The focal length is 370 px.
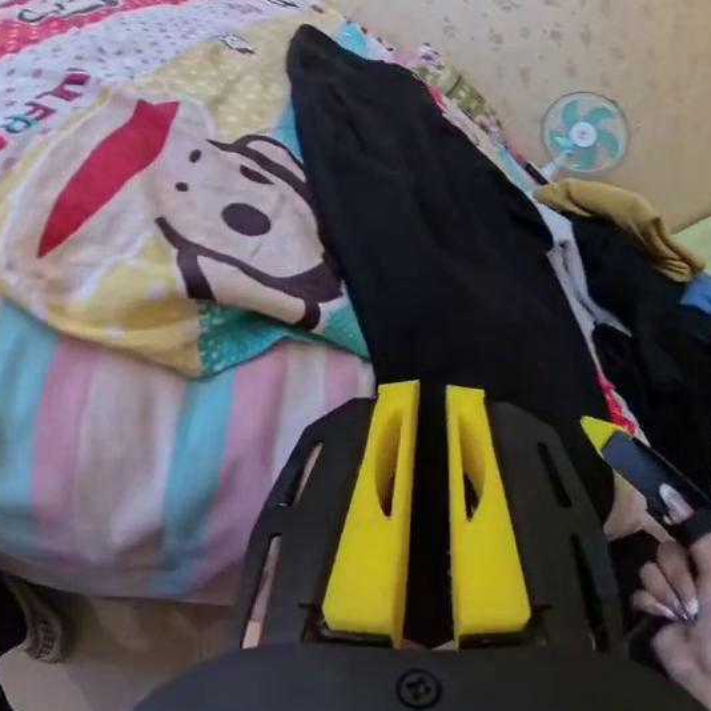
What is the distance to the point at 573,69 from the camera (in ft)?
4.122

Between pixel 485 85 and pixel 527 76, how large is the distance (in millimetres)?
204

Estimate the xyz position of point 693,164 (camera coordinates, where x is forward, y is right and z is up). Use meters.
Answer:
(1.419, 1.825, 1.189)

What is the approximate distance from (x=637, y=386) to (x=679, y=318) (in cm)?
22.0

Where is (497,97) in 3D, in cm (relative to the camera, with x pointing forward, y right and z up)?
(142.3, 57.5, 119.9)

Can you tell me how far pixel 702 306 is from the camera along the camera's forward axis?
515 millimetres

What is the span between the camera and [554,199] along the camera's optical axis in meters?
0.687

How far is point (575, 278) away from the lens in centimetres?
56.7

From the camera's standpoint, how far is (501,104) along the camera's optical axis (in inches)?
56.78

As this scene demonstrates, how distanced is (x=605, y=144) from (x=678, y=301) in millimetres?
1153

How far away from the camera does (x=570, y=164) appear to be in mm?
1356

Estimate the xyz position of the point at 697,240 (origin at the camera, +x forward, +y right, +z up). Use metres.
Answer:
(1.611, 2.014, 0.790)

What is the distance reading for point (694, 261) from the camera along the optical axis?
0.518 m

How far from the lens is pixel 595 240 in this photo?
0.573 m

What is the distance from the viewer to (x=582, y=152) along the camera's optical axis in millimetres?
1293
